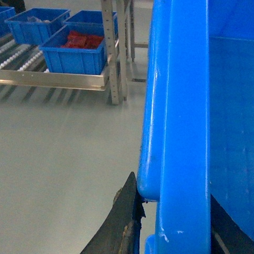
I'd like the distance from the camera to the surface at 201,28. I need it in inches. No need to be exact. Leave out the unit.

3

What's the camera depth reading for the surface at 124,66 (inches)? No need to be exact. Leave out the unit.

59

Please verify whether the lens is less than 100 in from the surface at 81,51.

yes

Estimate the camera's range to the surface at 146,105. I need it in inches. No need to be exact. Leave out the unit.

3

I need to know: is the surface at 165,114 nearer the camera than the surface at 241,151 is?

yes

